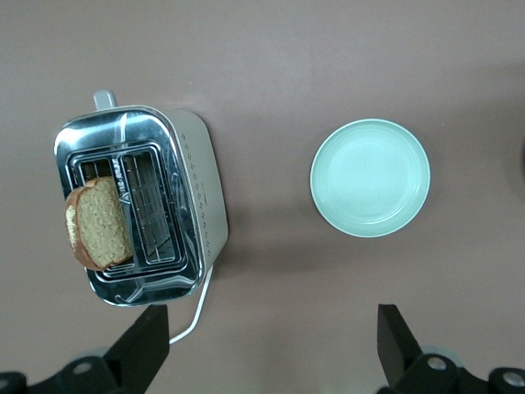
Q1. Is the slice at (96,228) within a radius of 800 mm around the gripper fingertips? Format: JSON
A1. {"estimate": true}

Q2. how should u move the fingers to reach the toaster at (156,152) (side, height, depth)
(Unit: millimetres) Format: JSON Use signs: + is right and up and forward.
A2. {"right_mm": -156, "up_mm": 69, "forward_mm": 263}

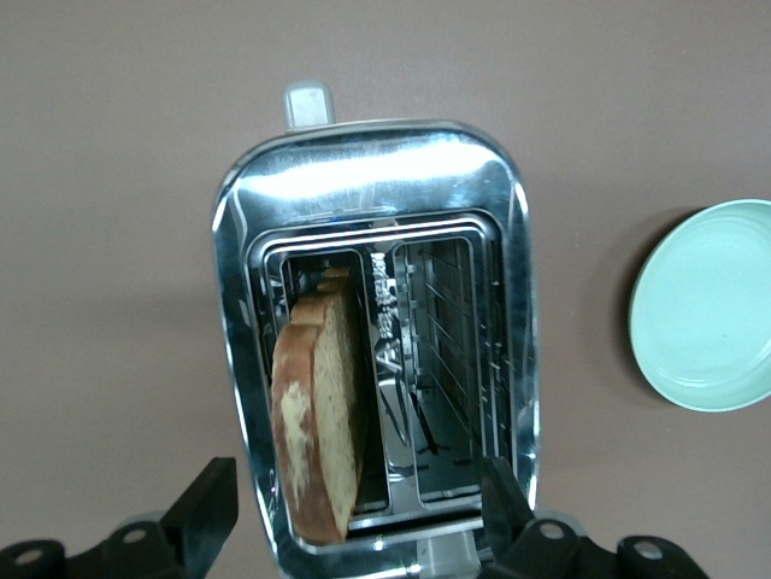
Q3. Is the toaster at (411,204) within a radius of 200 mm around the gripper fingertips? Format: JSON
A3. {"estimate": true}

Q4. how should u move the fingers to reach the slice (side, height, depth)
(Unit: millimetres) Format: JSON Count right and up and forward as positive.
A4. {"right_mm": -17, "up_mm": 9, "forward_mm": 23}

